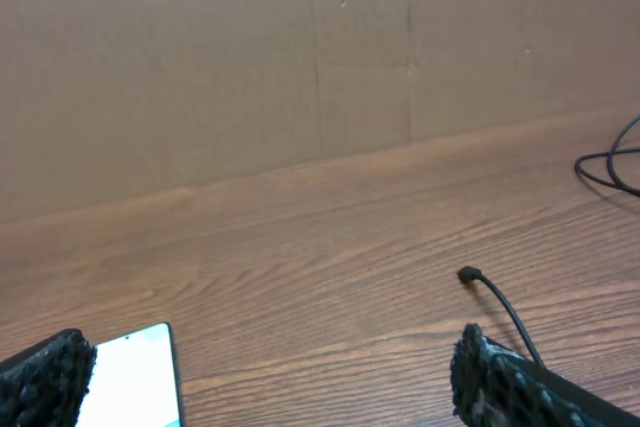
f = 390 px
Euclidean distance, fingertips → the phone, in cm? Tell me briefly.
Something like 23 centimetres.
